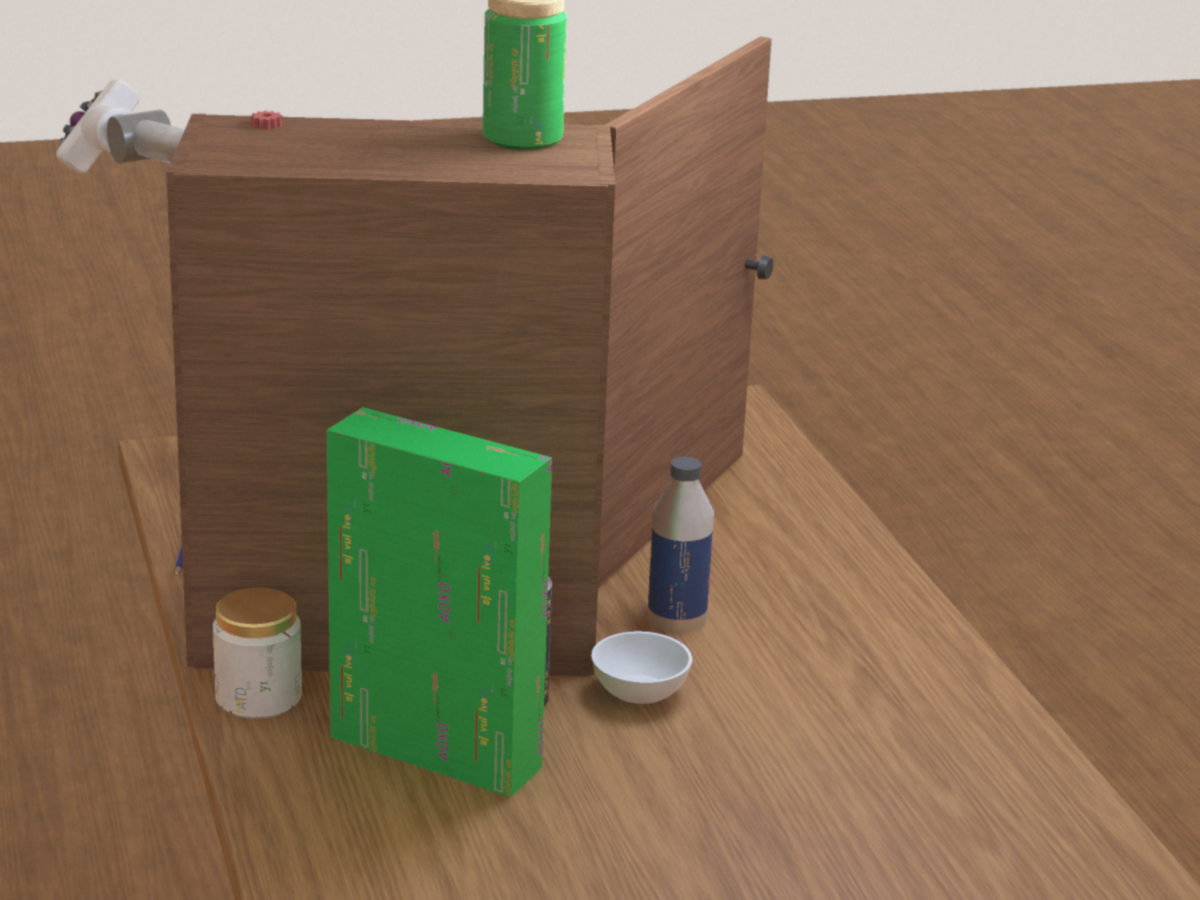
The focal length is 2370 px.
Can you tell me which is farther away, the spot at pixel column 151, row 323 or the bottle near column 680, row 552? Reply in plain English.
Answer: Probably the spot at pixel column 151, row 323.
how far away is the spot at pixel column 702, row 465 from the camera in this shot
Roughly is fine. Reply in plain English.
Answer: Around 2.7m.
What's the range from the camera to the jar near column 524, row 73? Roughly is fine. Reply in plain English.
Answer: Looks like 2.1m.
whether the spot at pixel column 794, row 445 is farther from the viewer than the box near column 438, row 598
Answer yes or no.
Answer: yes
is the spot at pixel column 555, row 206 further away than 3m from cam
Answer yes or no.
Answer: no
